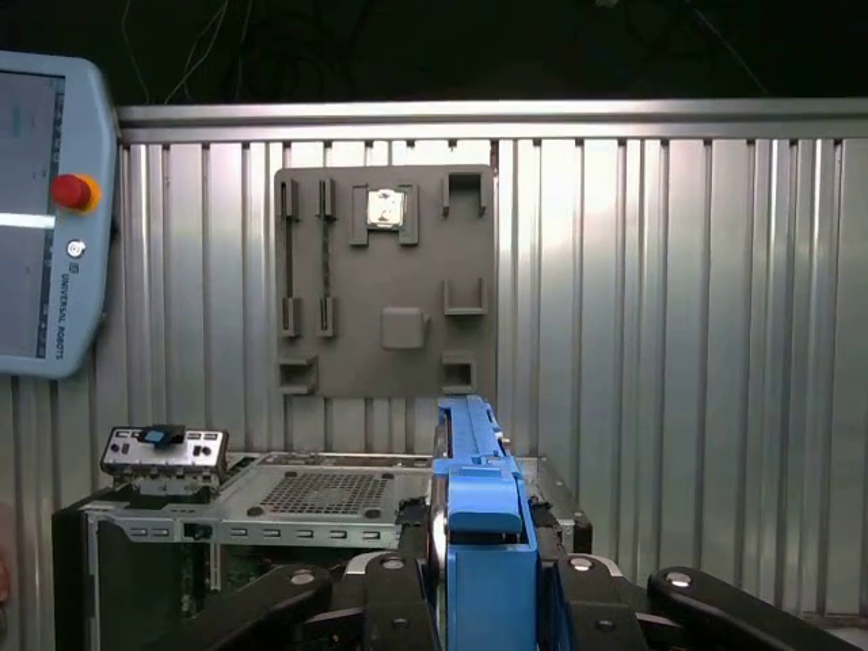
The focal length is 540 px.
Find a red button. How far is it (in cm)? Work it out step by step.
Pixel: (71, 190)
Edge pixels: (71, 174), (71, 208)
Span in the image = 208 - 174 = 34 px
Real span ≈ 3.0 cm
Depth = focal length × real span / span in the image = 540 × 3.0 / 34 = 47.6 cm
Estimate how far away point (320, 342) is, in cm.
51.1
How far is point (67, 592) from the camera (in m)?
0.358
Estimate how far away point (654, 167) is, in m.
0.502
